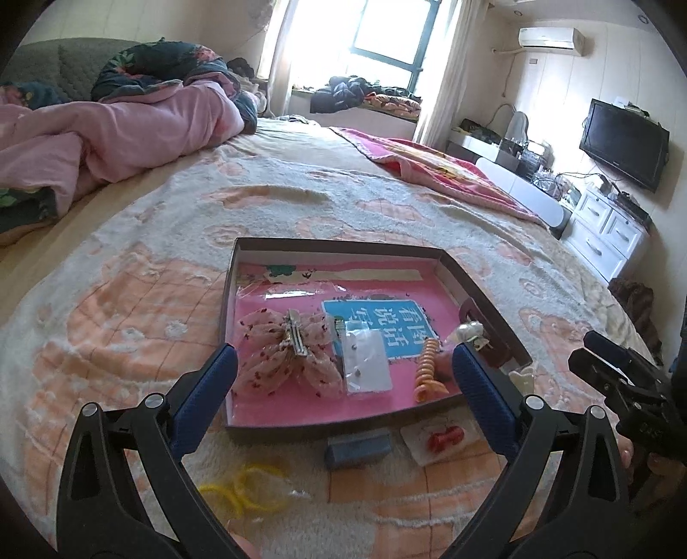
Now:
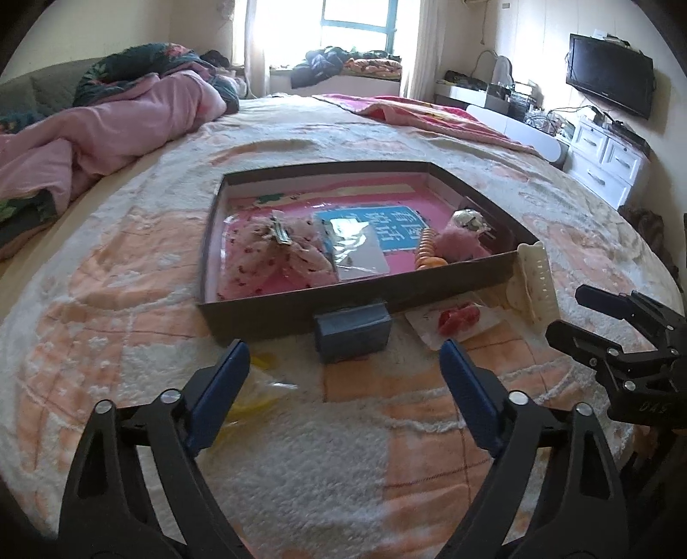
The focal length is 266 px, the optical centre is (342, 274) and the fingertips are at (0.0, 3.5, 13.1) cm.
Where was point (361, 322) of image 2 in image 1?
[366, 450]
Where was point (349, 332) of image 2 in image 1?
[356, 458]
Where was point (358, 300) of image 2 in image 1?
[365, 428]
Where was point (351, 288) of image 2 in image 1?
[360, 421]
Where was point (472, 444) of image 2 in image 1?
[437, 535]
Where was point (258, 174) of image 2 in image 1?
[272, 243]
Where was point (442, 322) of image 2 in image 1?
[431, 444]
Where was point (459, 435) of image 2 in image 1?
[429, 530]
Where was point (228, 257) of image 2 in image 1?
[243, 354]
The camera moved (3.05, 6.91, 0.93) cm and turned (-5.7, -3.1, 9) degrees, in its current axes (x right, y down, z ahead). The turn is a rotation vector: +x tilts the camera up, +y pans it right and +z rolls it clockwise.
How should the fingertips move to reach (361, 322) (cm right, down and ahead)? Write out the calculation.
In image 1: (366, 450)
Lens distortion: too large to triangulate
Estimated depth ≈ 14.3 cm
Right of the camera = (x − centre x) × depth / focal length = (361 − 342) × 14.3 / 266 = 1.0 cm
Down from the camera = (y − centre y) × depth / focal length = (322 − 274) × 14.3 / 266 = 2.6 cm
Offset = (right, down, depth) − fingertips = (1.0, 2.6, 14.3) − (0.0, 3.5, 13.1) = (1.0, -0.9, 1.2) cm
Would the fingertips close on that exact spot? maybe
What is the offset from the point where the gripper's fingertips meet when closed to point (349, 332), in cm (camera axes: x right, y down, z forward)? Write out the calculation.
In image 1: (356, 458)
Lens distortion: too large to triangulate
Estimated depth ≈ 14.0 cm
Right of the camera = (x − centre x) × depth / focal length = (349 − 342) × 14.0 / 266 = 0.4 cm
Down from the camera = (y − centre y) × depth / focal length = (332 − 274) × 14.0 / 266 = 3.1 cm
Offset = (right, down, depth) − fingertips = (0.4, 3.1, 14.0) − (0.0, 3.5, 13.1) = (0.4, -0.4, 0.9) cm
Would the fingertips close on that exact spot? maybe
